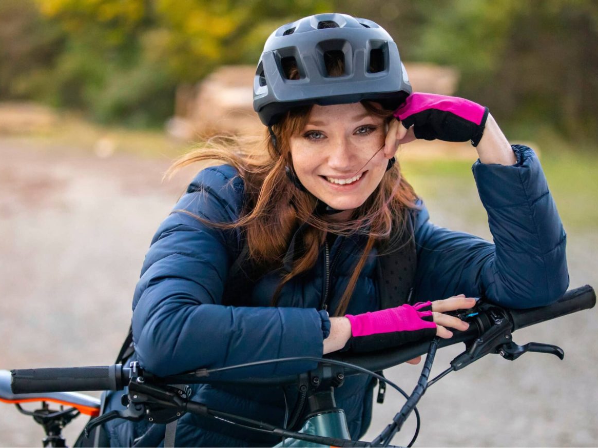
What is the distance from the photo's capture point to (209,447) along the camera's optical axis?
2.43 metres

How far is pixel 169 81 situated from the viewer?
821 inches

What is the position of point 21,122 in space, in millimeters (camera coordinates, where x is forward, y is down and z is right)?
(19705, -2645, -7196)

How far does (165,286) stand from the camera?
2.03 m

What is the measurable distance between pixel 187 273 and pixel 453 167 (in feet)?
37.5

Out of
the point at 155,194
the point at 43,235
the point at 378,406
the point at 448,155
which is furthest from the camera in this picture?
the point at 448,155

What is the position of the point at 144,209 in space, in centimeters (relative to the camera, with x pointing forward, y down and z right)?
(1066, -20, -217)

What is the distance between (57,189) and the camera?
1197cm

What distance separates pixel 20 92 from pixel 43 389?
24478mm

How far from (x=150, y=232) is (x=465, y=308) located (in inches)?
302

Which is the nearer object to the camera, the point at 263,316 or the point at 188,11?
the point at 263,316

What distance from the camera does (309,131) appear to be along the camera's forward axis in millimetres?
2367

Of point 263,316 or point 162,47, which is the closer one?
point 263,316

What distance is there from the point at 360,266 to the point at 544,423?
3143 millimetres

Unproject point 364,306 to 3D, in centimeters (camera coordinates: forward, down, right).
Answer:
(247, 27, 21)

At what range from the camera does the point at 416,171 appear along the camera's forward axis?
12675 mm

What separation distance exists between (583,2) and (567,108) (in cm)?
261

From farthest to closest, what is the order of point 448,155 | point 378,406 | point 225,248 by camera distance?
point 448,155, point 378,406, point 225,248

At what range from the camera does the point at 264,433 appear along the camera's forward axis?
8.05 ft

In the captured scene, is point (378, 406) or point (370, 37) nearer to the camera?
point (370, 37)

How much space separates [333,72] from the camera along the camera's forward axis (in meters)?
2.34

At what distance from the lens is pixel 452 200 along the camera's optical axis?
10.5 meters

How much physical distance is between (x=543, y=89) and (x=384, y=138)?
17.7 meters
